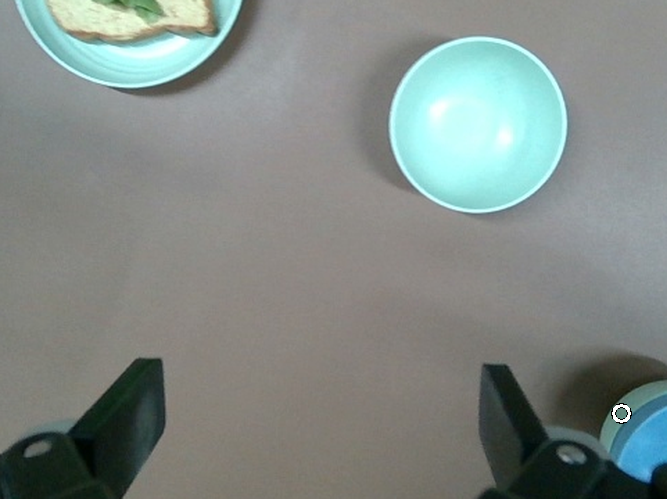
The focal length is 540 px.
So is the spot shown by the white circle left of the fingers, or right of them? Right, judging by the image.
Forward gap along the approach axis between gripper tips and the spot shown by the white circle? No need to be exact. 10 inches in the pointing direction.
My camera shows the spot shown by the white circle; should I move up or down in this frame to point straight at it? Go down to aim at the spot shown by the white circle.
